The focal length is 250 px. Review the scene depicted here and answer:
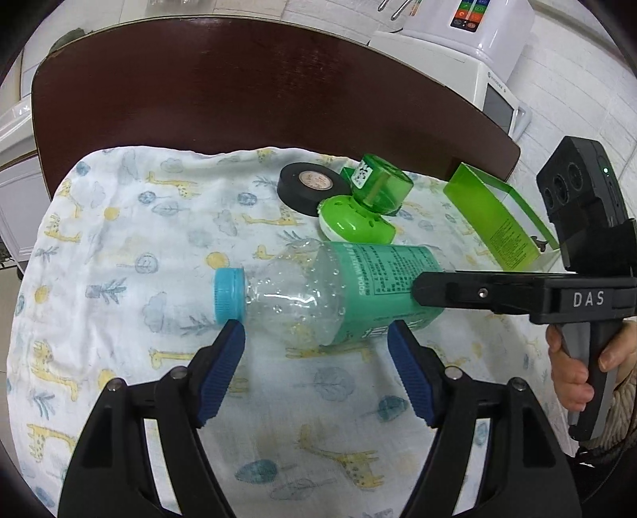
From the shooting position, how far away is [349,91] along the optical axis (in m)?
0.216

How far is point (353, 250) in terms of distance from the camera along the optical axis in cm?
13.1

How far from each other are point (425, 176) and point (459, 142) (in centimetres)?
8.9

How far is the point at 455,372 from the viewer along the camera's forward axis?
70 millimetres

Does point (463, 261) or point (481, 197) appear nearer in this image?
point (463, 261)

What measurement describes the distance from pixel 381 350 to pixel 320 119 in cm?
23.3

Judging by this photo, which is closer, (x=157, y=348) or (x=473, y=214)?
(x=157, y=348)

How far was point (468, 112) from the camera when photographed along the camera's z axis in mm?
273

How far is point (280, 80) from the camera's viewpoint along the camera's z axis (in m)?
0.186

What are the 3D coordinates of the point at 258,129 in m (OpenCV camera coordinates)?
(-0.063, -0.135, 0.220)

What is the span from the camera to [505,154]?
1.225ft

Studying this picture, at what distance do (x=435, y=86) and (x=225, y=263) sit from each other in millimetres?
322

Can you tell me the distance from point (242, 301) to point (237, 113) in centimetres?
18.8

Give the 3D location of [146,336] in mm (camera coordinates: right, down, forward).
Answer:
(-104, 45, 114)

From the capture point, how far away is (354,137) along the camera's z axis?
0.265 m

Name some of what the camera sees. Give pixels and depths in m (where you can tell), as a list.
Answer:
- giraffe-print cloth (119, 239): 0.147 m
- open green carton (493, 223): 0.305 m
- green plug-in repeller (358, 223): 0.179 m
- black tape roll (306, 187): 0.228 m
- clear plastic bottle (338, 295)
- white appliance (477, 40)

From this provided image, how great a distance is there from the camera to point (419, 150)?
0.310m

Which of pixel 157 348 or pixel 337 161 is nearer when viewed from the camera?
pixel 157 348
